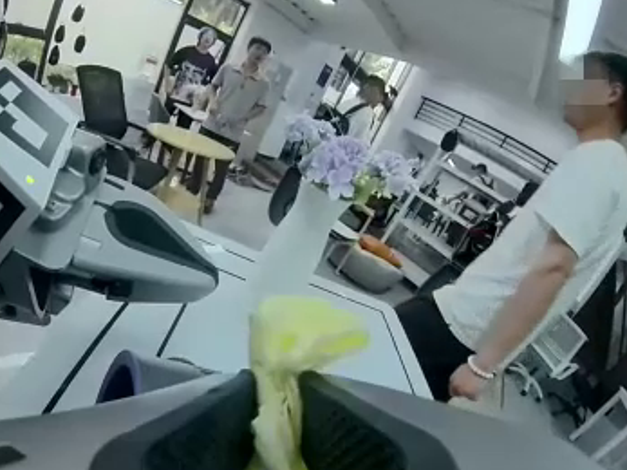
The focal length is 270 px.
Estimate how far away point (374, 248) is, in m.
2.602
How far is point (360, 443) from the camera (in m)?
0.068
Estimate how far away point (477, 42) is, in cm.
220.0
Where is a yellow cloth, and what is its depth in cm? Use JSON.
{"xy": [295, 335], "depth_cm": 10.0}
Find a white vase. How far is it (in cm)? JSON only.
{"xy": [286, 264], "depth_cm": 39.5}
